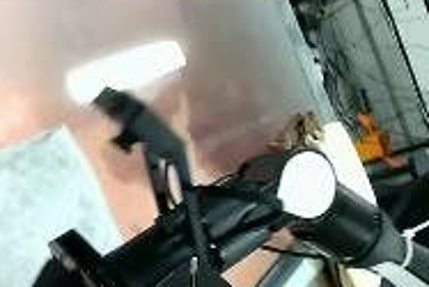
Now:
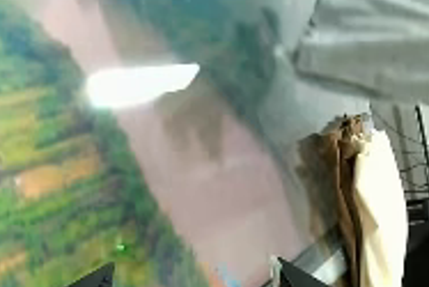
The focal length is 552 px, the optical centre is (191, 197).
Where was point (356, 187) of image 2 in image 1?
hidden
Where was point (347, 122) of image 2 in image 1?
[301, 121]
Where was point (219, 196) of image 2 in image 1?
hidden
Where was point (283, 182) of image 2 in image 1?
hidden
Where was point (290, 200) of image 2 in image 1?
hidden
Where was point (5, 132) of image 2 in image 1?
out of view
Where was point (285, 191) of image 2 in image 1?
hidden
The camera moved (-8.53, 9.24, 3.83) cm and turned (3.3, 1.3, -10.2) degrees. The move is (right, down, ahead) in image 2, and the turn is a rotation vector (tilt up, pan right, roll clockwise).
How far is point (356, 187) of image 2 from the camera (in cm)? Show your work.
Same point in image 1: hidden, so can't triangulate
Estimated depth ≈ 92.7 cm
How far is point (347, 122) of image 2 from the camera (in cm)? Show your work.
Same point in image 1: (301, 121)
Lens distortion: small
Corrected for the turn = (301, 121) rotated by (-3.3, -1.3, 10.2) degrees = (296, 173)
Shift in x = 296 − 347 = -51 px
Pixels from centre = 296 − 191 = 105 px
Depth = (focal length × move right − pixels from centre × move ahead) ÷ shift = (552 × (-8.53) − 105 × 3.83) ÷ (-51) = (-4708.56 − 402.15) ÷ (-51) = -5110.71 ÷ (-51) = 100.2 cm
